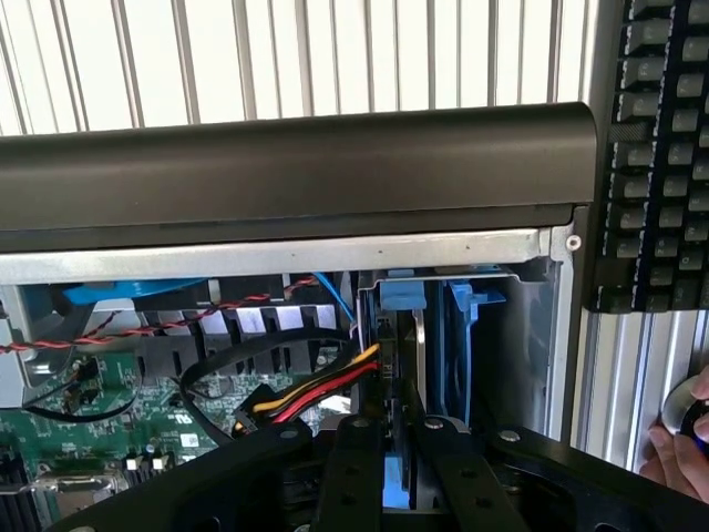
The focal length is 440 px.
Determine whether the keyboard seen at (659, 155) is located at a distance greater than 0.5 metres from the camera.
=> no
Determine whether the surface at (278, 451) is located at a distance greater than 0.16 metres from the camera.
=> no
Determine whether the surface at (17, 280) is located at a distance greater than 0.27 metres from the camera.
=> no
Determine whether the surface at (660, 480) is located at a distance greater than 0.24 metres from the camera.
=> yes
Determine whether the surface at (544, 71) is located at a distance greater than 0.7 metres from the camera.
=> no
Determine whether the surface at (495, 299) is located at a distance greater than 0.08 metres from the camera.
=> yes
